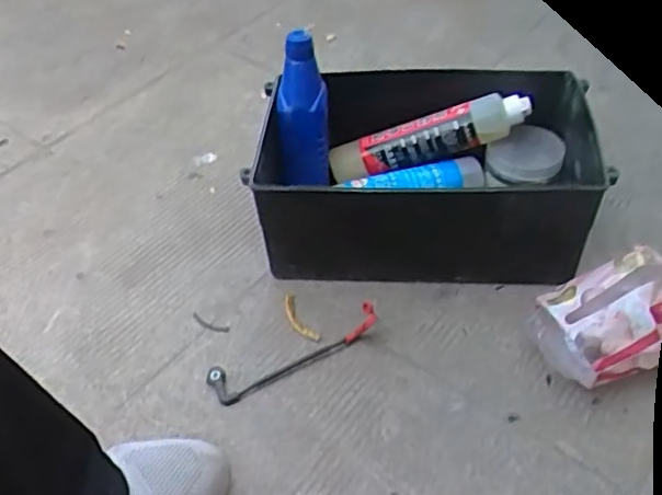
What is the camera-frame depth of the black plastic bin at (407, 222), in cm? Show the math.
Opposite edges: (240, 177), (618, 177)
Real size across the line of sight ~ 40.6 cm
Size in the image = 618 - 240 = 378 px
Focal length ~ 650 px
Depth = focal length * real size / size in the image = 650 * 40.6 / 378 = 69.8 cm
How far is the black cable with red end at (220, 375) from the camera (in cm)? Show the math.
Opposite edges: (210, 387), (376, 316)
Real size across the line of sight ~ 17.0 cm
Size in the image = sqrt((376 - 210)**2 + (387 - 316)**2) = 181 px
Depth = focal length * real size / size in the image = 650 * 17.0 / 181 = 61.0 cm
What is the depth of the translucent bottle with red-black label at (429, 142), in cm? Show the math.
Opposite edges: (331, 171), (531, 104)
Real size across the line of sight ~ 23.9 cm
Size in the image = sqrt((531 - 331)**2 + (171 - 104)**2) = 211 px
Depth = focal length * real size / size in the image = 650 * 23.9 / 211 = 73.6 cm
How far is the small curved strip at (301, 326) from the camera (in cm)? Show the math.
Opposite edges: (285, 295), (317, 342)
Real size across the line of sight ~ 5.7 cm
Size in the image = sqrt((317 - 285)**2 + (342 - 295)**2) = 57 px
Depth = focal length * real size / size in the image = 650 * 5.7 / 57 = 65.0 cm
